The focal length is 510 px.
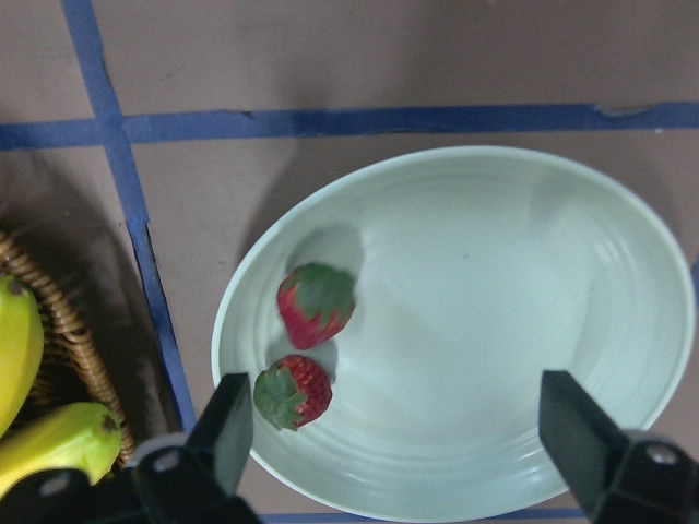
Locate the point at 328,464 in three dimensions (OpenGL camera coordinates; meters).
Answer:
(-0.015, -0.101, -0.252)

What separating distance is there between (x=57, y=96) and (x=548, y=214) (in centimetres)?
18.2

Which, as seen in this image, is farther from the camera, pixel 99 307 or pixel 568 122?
pixel 99 307

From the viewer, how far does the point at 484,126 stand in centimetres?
18.4

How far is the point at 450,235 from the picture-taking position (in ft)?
0.654

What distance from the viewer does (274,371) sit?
21.8cm

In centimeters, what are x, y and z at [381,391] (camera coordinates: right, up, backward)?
(1.1, -6.2, -24.2)

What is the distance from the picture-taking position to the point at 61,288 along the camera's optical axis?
21.9cm

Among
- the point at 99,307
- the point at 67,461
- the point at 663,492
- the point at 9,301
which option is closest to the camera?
the point at 663,492

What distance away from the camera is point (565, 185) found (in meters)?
0.177

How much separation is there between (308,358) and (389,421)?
0.058m

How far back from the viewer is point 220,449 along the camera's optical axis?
0.384ft

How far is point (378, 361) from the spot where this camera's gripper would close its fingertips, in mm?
74

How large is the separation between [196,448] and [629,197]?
0.155 meters

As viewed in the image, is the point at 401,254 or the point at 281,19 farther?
the point at 401,254

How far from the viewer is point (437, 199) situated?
7.36 inches

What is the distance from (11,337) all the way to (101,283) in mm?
58

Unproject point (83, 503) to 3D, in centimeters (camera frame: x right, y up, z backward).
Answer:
(-5.1, -4.5, -9.4)

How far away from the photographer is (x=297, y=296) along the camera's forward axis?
0.654ft

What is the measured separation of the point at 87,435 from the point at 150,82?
5.02 inches

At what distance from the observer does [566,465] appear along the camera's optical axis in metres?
0.129

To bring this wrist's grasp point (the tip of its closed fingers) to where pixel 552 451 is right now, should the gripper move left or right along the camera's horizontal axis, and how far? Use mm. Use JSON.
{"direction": "right", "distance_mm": 41}

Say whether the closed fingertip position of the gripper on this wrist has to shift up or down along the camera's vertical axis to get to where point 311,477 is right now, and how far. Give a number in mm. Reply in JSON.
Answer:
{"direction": "down", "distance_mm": 67}

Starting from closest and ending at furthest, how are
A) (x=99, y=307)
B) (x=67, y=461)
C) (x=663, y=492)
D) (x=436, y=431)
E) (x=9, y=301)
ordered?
1. (x=663, y=492)
2. (x=9, y=301)
3. (x=67, y=461)
4. (x=99, y=307)
5. (x=436, y=431)

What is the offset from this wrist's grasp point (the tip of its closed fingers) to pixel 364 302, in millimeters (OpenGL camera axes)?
(-9, 21, -56)

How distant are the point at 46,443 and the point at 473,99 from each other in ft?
0.645
